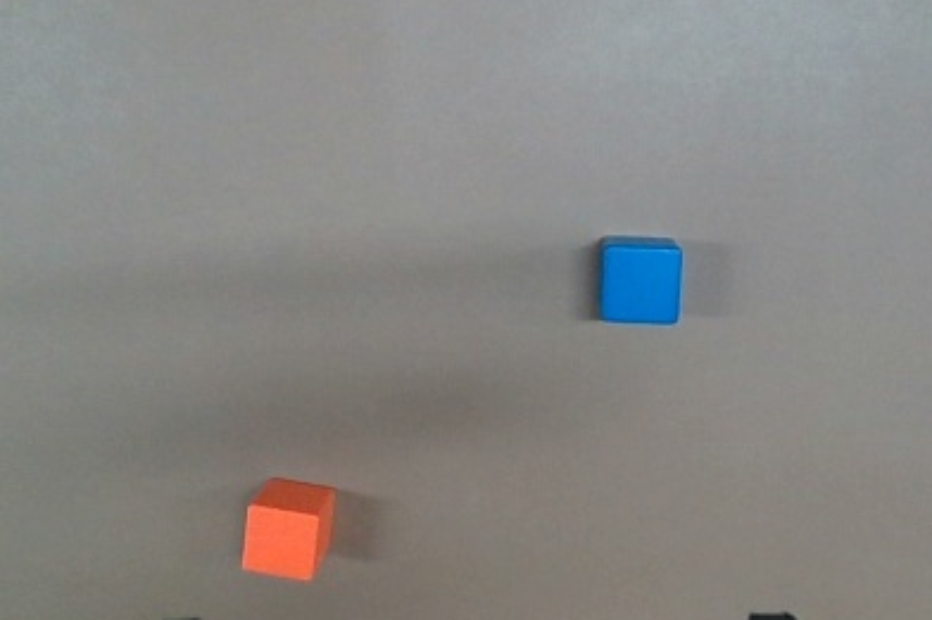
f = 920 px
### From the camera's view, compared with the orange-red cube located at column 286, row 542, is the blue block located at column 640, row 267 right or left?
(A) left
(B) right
(B) right

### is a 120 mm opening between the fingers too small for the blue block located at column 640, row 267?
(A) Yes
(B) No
(B) No

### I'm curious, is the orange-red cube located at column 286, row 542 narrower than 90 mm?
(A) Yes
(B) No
(A) Yes

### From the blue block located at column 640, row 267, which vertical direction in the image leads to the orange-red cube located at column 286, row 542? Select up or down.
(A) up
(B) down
(B) down

